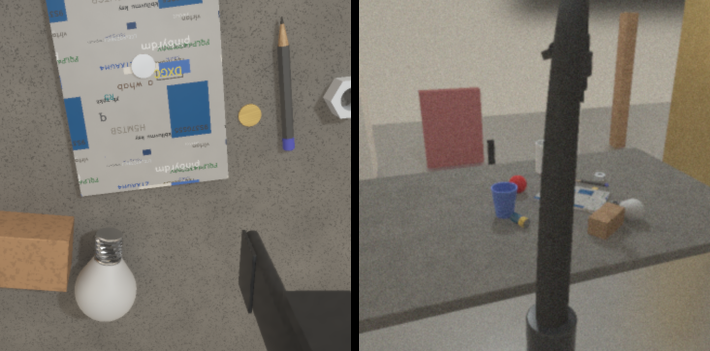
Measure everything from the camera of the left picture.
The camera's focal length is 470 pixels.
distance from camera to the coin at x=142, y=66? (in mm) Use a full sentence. Seen from the camera, the coin at x=142, y=66 lies at a depth of 384 mm.
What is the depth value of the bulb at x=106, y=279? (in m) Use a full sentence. The z-distance from the camera to the bulb at x=106, y=279 is 0.413 m.
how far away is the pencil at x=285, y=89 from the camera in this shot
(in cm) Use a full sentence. The camera is separated from the pencil at x=285, y=89 by 40.6 cm.
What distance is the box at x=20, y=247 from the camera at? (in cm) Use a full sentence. The estimated depth of the box at x=20, y=247 from the camera is 39.2 cm.
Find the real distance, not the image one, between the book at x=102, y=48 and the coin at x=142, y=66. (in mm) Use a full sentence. Between the book at x=102, y=48 and the coin at x=142, y=66, the distance is 36 mm.
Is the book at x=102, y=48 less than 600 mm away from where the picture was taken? yep
